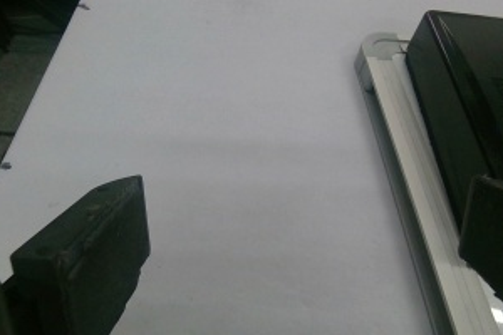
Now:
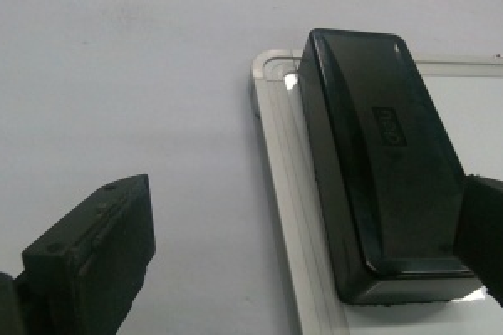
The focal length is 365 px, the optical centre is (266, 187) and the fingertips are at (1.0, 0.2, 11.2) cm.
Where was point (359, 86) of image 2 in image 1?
[476, 60]
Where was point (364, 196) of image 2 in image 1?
[496, 149]
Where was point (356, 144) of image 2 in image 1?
[481, 106]
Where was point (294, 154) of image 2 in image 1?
[408, 122]
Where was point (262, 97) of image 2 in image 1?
[375, 72]
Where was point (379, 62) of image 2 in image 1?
[493, 41]
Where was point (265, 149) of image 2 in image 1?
[382, 116]
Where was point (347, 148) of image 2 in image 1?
[474, 108]
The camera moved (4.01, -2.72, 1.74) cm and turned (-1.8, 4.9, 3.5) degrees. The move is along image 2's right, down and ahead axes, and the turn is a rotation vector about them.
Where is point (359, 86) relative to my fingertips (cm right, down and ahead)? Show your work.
Match in image 1: (476, 60)
Lens distortion: small
Corrected for the turn = (476, 60) rotated by (1.8, -4.9, -3.5) degrees = (430, 41)
Disparity in x = 430 - 359 = 71 px
Pixels from centre = 430 - 266 = 164 px
Depth = (focal length * move right - pixels from centre * move ahead) / disparity = (365 * 4.01 - 164 * 1.74) / 71 = (1463.65 - 285.36) / 71 = 1178.29 / 71 = 16.6 cm
Right of the camera = (x - centre x) * depth / focal length = (359 - 266) * 16.6 / 365 = 4.2 cm
Down from the camera = (y - centre y) * depth / focal length = (86 - 187) * 16.6 / 365 = -4.6 cm
From the fingertips = (right, down, depth) - fingertips = (4.2, -4.6, 16.6) - (1.0, 0.2, 11.2) = (3.2, -4.8, 5.4) cm
Would the fingertips close on that exact spot? no
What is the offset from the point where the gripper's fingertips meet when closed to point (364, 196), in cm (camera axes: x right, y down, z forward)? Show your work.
Match in image 1: (496, 149)
Lens distortion: small
Corrected for the turn = (496, 149) rotated by (1.8, -4.9, -3.5) degrees = (452, 127)
Disparity in x = 452 - 364 = 88 px
Pixels from centre = 452 - 266 = 186 px
Depth = (focal length * move right - pixels from centre * move ahead) / disparity = (365 * 4.01 - 186 * 1.74) / 88 = (1463.65 - 323.64) / 88 = 1140.01 / 88 = 13.0 cm
Right of the camera = (x - centre x) * depth / focal length = (364 - 266) * 13.0 / 365 = 3.5 cm
Down from the camera = (y - centre y) * depth / focal length = (196 - 187) * 13.0 / 365 = 0.3 cm
From the fingertips = (right, down, depth) - fingertips = (3.5, 0.3, 13.0) - (1.0, 0.2, 11.2) = (2.5, 0.1, 1.8) cm
Would the fingertips close on that exact spot? no
